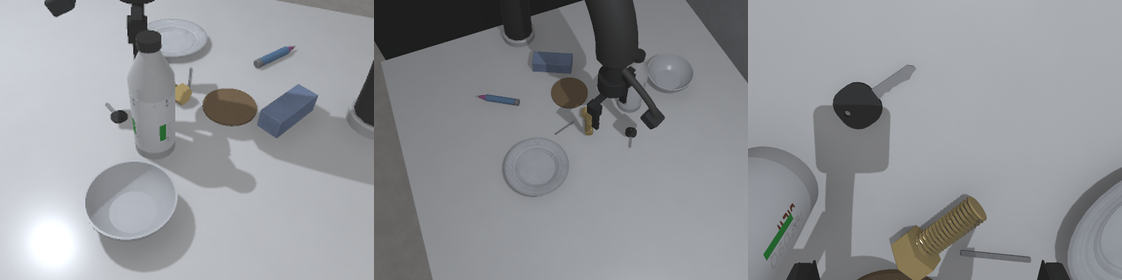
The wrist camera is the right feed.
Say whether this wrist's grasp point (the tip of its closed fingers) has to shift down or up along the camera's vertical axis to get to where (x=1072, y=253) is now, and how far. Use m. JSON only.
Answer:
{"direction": "down", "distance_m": 0.033}

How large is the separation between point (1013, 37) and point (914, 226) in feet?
0.487

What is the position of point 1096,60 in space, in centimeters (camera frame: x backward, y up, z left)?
(-16.8, 4.8, -9.7)

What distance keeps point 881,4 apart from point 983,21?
57 millimetres

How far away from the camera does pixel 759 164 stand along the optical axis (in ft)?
0.539

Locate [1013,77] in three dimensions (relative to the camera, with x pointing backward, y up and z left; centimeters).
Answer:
(-17.0, 3.8, -4.7)

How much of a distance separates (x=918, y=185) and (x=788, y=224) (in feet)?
0.276

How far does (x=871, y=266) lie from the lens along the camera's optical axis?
0.231m

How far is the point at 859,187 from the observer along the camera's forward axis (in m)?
0.199

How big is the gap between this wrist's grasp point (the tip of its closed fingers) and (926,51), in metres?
0.116

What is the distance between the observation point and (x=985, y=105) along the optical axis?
0.582 ft

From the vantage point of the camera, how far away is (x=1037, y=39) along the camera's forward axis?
16.2 cm

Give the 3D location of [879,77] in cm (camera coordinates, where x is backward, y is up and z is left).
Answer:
(-16.8, 3.8, 3.3)

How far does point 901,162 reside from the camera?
0.630 ft

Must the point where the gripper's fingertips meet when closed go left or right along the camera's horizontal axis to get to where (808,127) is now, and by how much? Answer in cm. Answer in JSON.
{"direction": "left", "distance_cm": 7.9}

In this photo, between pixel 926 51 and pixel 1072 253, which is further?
pixel 1072 253

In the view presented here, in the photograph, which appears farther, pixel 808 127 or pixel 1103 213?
pixel 1103 213

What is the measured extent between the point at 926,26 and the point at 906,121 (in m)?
0.059

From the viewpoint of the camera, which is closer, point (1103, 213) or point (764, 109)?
point (764, 109)

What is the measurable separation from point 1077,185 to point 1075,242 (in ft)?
0.141

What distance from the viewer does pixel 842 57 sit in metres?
0.162

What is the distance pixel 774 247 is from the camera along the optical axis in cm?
14.0

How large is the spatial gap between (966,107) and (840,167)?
0.309ft

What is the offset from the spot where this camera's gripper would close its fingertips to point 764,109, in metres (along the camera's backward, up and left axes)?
(-0.062, 0.072, 0.103)

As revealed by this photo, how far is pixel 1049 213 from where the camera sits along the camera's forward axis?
21.5 cm
